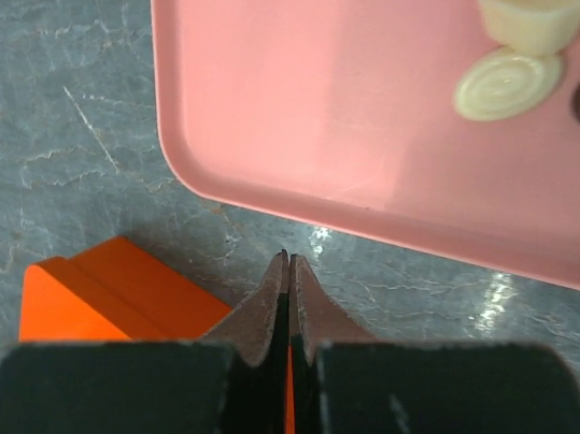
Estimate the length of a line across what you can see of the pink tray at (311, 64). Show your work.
Real span ≈ 19.6 cm
Edges: (158, 125), (578, 125)
Span in the image = 578 - 158 = 420 px
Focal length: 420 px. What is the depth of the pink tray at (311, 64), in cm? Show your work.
Distance = focal length × real span / span in the image = 420 × 19.6 / 420 = 19.6 cm
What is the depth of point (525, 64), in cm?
14.6
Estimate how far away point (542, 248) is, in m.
0.174
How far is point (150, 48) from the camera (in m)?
0.235
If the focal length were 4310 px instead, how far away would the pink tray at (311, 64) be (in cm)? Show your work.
Distance = focal length × real span / span in the image = 4310 × 19.6 / 420 = 201.1 cm
